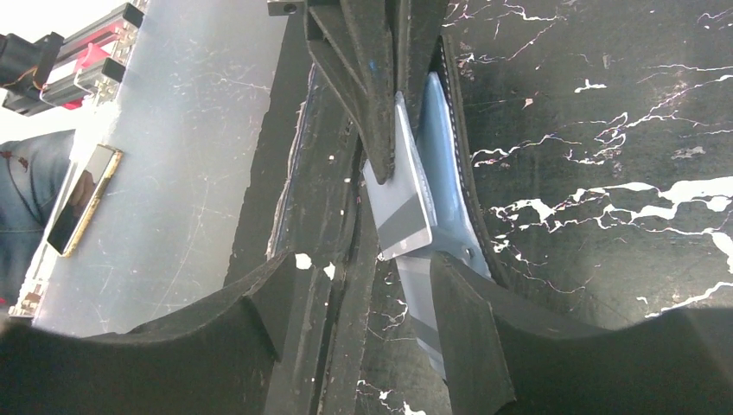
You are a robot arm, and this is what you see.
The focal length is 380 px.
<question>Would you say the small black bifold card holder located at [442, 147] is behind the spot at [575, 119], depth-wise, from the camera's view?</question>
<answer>No.</answer>
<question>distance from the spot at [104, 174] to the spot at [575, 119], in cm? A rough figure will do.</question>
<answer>58 cm.</answer>
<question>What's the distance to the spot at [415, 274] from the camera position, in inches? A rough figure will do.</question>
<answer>6 in.</answer>
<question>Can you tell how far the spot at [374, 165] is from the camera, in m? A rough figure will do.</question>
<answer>0.16 m.</answer>
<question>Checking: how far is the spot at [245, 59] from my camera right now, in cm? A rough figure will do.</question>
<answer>43 cm.</answer>
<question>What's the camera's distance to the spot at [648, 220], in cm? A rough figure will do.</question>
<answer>19 cm.</answer>
